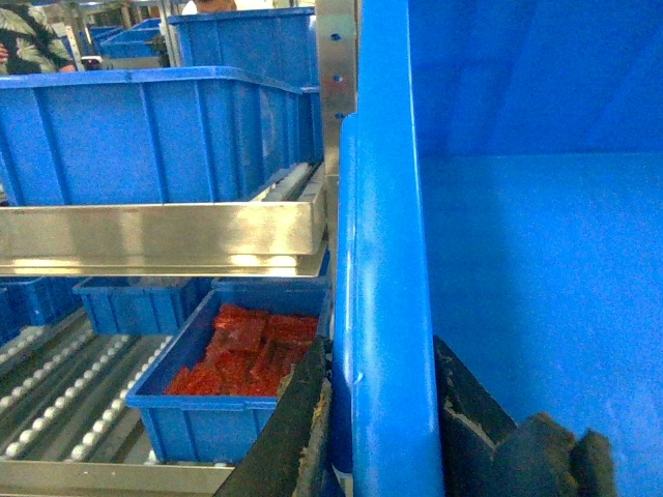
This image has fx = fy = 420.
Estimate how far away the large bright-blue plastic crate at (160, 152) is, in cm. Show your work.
True span ≈ 15.0 cm
Edges: (158, 69), (162, 202)
Span in the image = √((162 − 158)² + (202 − 69)²) = 133 px
Distance = focal length × true span / span in the image = 420 × 15.0 / 133 = 47.4 cm
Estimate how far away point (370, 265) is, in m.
0.085
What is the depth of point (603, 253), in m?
0.255
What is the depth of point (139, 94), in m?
0.468
